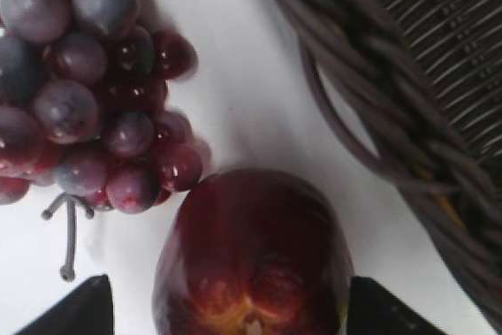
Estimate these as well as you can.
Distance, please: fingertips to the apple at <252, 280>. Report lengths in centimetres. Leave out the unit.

1.7

